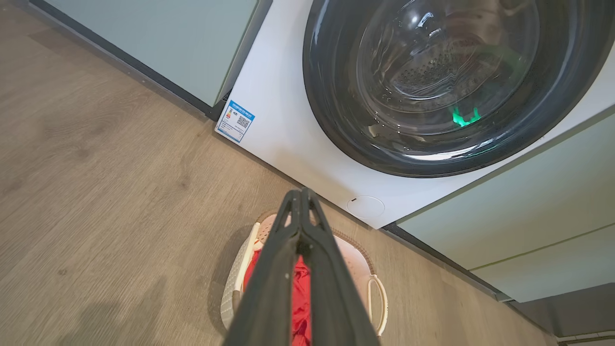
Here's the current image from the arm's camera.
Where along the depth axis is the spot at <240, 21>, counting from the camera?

roughly 440 millimeters

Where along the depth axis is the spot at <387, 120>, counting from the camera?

roughly 507 millimeters

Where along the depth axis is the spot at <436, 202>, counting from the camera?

roughly 669 millimeters

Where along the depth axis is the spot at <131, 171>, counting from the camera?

roughly 491 millimeters

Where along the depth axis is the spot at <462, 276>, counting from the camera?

roughly 987 millimeters

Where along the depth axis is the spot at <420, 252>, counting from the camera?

roughly 915 millimeters

